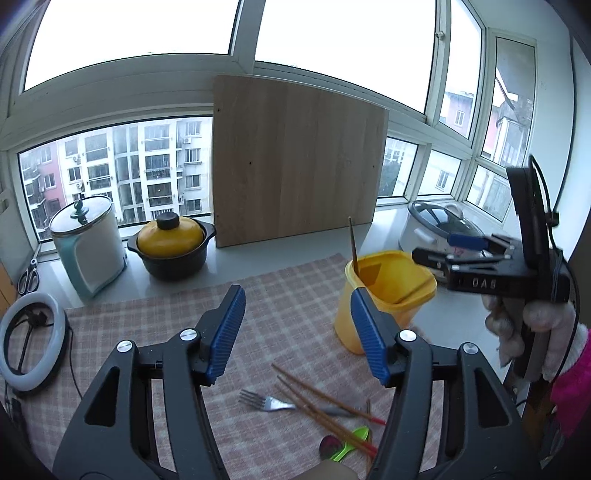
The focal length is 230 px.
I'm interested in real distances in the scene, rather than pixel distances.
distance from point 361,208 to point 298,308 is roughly 0.45 m
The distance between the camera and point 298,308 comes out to 0.41 m.
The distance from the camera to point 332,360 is 0.32 m.
